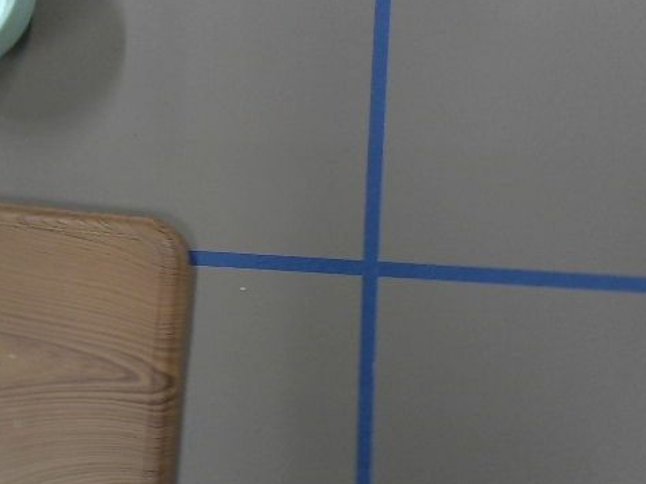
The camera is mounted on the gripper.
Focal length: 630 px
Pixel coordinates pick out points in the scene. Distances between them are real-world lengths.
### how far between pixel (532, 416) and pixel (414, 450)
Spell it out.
eight centimetres

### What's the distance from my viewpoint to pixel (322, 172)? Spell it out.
forty-one centimetres

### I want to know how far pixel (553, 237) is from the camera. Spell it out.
forty centimetres

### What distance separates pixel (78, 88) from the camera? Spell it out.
forty-three centimetres

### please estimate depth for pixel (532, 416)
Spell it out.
forty centimetres

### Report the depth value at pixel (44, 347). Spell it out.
forty-two centimetres

